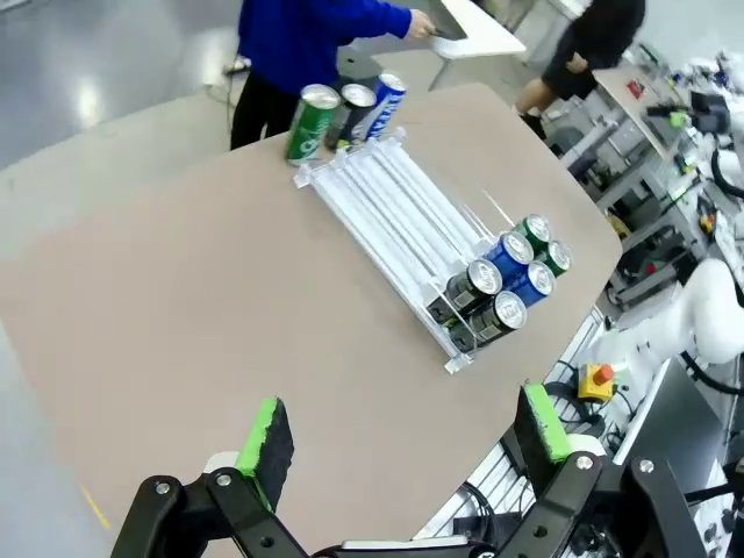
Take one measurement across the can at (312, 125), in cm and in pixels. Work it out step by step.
True size ≈ 5.0 cm
Edges: (293, 120), (326, 130)
Size in pixels = sqrt((326 - 293)^2 + (130 - 120)^2) = 34 px
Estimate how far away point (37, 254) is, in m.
0.427
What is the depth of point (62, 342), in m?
0.403
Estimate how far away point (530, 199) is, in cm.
87.3
